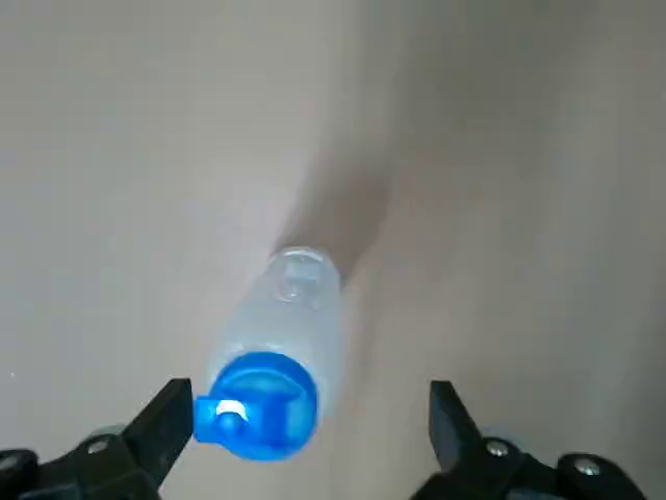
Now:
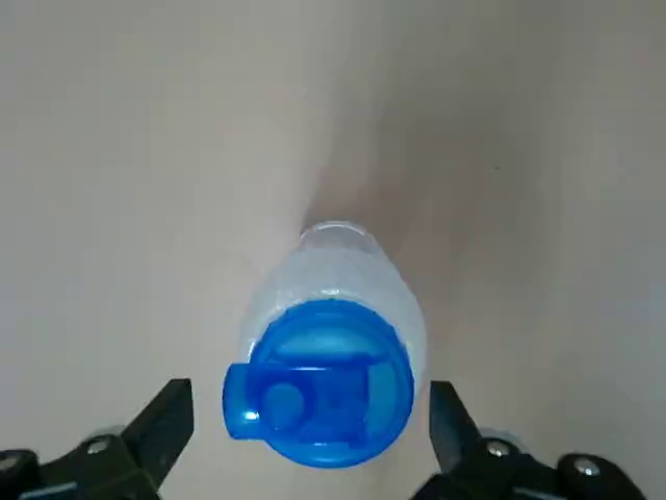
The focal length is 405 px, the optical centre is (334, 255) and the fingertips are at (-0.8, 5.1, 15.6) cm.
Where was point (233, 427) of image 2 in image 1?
[199, 438]
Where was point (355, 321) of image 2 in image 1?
[281, 371]
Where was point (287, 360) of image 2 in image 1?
[235, 395]
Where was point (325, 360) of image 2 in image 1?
[261, 396]
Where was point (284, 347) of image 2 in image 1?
[234, 385]
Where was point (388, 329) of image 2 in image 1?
[304, 376]
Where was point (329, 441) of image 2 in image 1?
[262, 445]
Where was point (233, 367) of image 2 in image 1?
[198, 399]
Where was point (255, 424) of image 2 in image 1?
[213, 436]
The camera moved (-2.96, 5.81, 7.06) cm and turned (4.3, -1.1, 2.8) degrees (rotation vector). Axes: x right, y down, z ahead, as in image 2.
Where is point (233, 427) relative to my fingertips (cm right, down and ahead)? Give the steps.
In image 1: (199, 438)
Lens distortion: small
Without the rotation = (199, 438) rotated by (-4.3, 1.1, -2.8) degrees = (213, 481)
Parallax in y = 481 - 427 = 54 px
Pixels from centre = 481 - 255 = 226 px
Depth = (focal length · move down - pixels from centre · move ahead) / parallax = (405 · 5.81 - 226 · 7.06) / 54 = (2353.05 - 1595.56) / 54 = 757.49 / 54 = 14.0 cm
Right of the camera = (x - centre x) · depth / focal length = (233 - 334) · 14.0 / 405 = -3.5 cm
Down from the camera = (y - centre y) · depth / focal length = (427 - 255) · 14.0 / 405 = 5.9 cm
Offset = (right, down, depth) - fingertips = (-3.5, 5.9, 14.0) - (-0.8, 5.1, 15.6) = (-2.7, 0.8, -1.6) cm
Between the fingers? maybe
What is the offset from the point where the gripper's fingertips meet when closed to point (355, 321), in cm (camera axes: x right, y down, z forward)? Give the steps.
In image 1: (281, 371)
Lens distortion: small
Without the rotation = (281, 371) rotated by (-4.3, 1.1, -2.8) degrees = (294, 407)
Parallax in y = 407 - 321 = 86 px
Pixels from centre = 407 - 255 = 152 px
Depth = (focal length · move down - pixels from centre · move ahead) / parallax = (405 · 5.81 - 152 · 7.06) / 86 = (2353.05 - 1073.12) / 86 = 1279.93 / 86 = 14.9 cm
Right of the camera = (x - centre x) · depth / focal length = (355 - 334) · 14.9 / 405 = 0.8 cm
Down from the camera = (y - centre y) · depth / focal length = (321 - 255) · 14.9 / 405 = 2.4 cm
Offset = (right, down, depth) - fingertips = (0.8, 2.4, 14.9) - (-0.8, 5.1, 15.6) = (1.6, -2.7, -0.7) cm
Between the fingers? no
